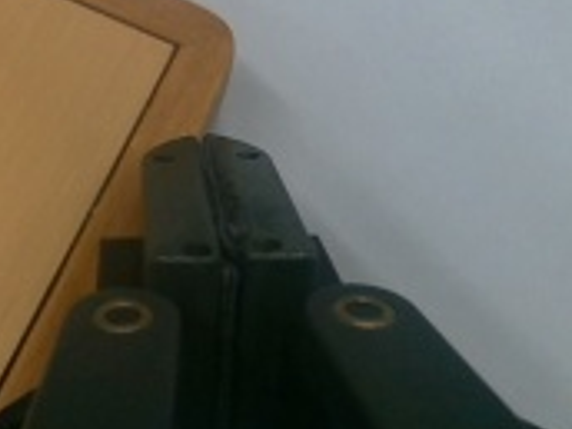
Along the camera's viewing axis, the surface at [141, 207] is 9 centimetres out.
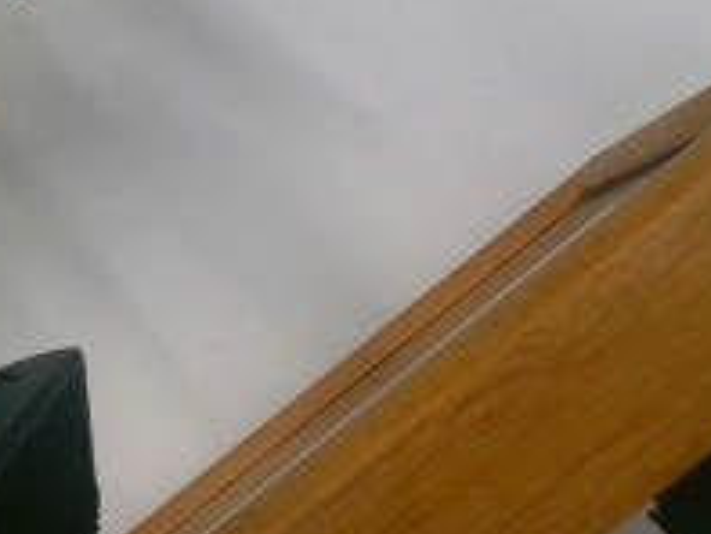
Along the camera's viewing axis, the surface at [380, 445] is 7 centimetres out.
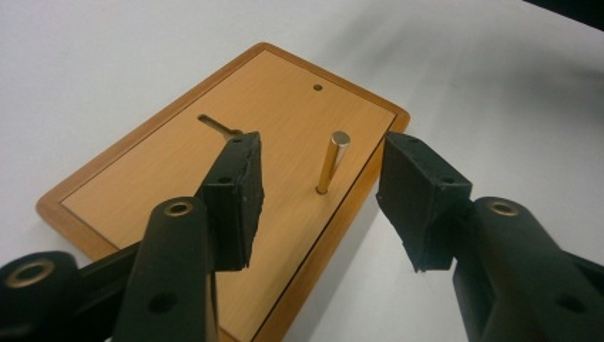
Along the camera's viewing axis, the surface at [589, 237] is 19 centimetres out.
